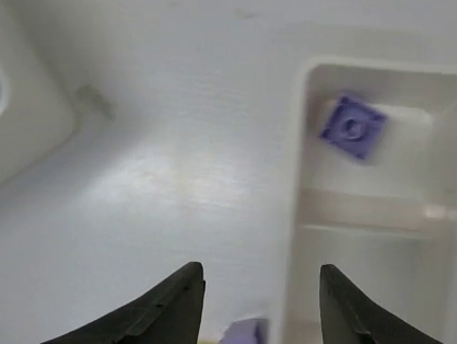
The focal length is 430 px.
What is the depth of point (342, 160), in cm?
27.8
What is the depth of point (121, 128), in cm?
28.8
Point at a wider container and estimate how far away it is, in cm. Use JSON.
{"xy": [387, 218], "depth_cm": 28.0}
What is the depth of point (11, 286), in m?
0.30
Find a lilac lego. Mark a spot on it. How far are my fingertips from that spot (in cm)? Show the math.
Where the fingertips would meet: pixel (259, 273), depth ≈ 14.9 cm
Lilac lego: pixel (352, 128), depth ≈ 26.4 cm
Ahead = object depth - fingertip depth = 26.4 - 14.9 = 11.5 cm
Right of the fingertips ≈ 5.3 cm
Down from the fingertips ≈ -7.4 cm
Distance = √(ahead² + right² + down²) = √(11.5² + 5.3² + (-7.4)²) = 14.7 cm
